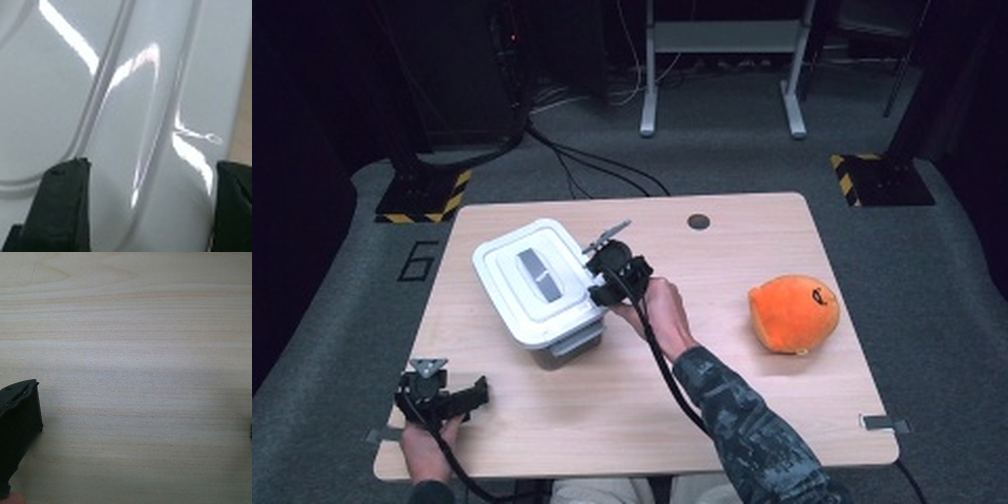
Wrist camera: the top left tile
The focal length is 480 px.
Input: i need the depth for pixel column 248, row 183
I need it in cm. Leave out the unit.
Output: 9
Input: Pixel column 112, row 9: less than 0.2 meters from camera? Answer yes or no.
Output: Yes
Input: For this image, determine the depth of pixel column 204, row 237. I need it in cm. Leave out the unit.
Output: 11
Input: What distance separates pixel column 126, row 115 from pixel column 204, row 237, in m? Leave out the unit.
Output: 0.05
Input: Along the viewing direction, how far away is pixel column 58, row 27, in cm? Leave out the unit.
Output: 17
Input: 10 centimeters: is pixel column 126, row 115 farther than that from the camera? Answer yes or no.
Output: Yes
